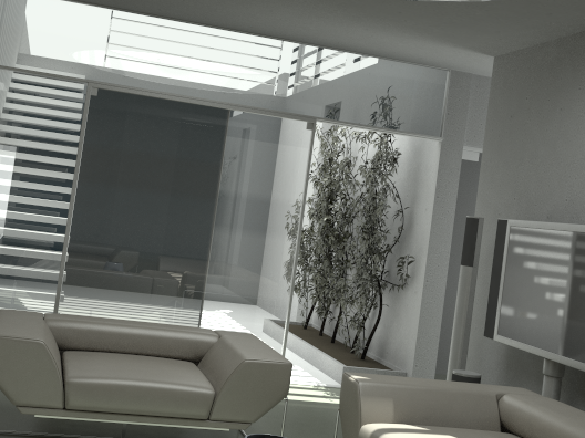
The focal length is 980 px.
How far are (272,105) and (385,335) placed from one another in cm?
243

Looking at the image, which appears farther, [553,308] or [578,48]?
[578,48]

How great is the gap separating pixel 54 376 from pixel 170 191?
2.98 m

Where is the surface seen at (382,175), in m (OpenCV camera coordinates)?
(0.79, -0.39, 8.60)

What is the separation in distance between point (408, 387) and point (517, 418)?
1.74 feet

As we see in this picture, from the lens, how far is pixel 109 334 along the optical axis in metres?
5.51

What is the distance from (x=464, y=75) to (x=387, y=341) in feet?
8.02

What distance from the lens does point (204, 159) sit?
7601mm

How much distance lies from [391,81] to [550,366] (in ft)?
10.4

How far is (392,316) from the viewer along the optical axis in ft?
28.6

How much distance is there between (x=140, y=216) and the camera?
295 inches

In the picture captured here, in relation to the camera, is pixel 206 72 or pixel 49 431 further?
pixel 206 72

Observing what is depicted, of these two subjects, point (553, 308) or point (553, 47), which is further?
point (553, 47)

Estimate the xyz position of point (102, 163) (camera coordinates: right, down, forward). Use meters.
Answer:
(-1.42, -0.42, 7.41)

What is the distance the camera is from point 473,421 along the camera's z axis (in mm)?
4746

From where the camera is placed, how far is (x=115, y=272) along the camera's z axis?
7.47 metres

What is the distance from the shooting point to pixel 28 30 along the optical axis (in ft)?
23.9

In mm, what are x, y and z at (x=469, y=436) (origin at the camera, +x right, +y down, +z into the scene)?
(794, 975, 4451)

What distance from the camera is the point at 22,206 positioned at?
7.33 meters

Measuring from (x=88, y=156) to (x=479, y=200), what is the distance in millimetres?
2935

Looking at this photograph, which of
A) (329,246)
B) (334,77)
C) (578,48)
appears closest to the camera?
(578,48)

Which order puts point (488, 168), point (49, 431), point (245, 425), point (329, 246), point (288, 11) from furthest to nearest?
point (329, 246)
point (488, 168)
point (288, 11)
point (49, 431)
point (245, 425)

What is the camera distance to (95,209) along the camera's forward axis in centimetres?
742
